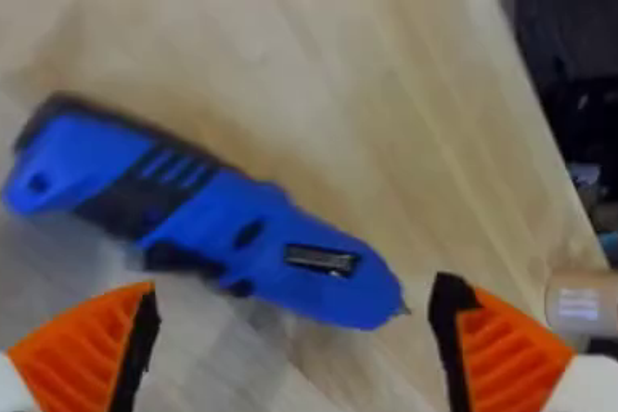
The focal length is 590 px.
Measured across, the screwdriver comes to 0.046 m.
